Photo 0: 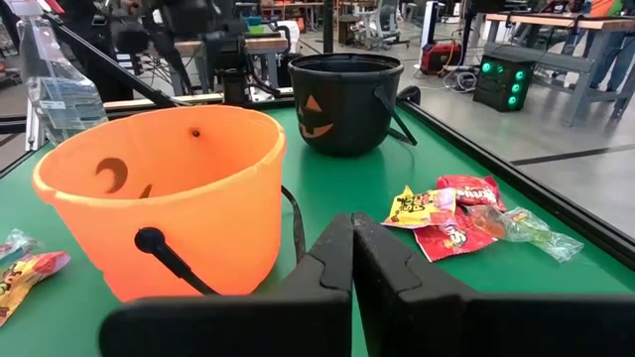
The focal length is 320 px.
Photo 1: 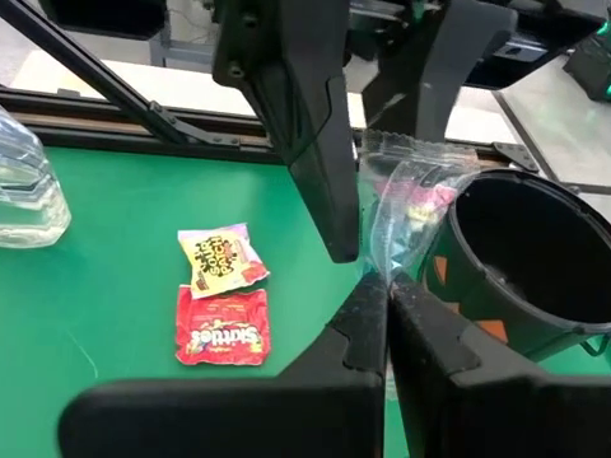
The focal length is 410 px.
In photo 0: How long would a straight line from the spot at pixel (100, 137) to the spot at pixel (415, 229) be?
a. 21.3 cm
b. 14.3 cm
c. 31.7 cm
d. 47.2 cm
c
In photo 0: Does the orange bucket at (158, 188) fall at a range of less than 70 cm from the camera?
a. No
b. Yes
b
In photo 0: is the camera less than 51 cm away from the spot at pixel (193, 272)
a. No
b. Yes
b
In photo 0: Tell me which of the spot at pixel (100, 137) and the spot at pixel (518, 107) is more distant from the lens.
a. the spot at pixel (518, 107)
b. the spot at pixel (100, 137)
a
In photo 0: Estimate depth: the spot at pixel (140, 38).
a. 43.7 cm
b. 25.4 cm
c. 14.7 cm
a
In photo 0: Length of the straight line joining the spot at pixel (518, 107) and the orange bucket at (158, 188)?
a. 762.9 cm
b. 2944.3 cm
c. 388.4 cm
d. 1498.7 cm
c
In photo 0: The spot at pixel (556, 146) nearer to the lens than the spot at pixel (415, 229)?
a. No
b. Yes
a
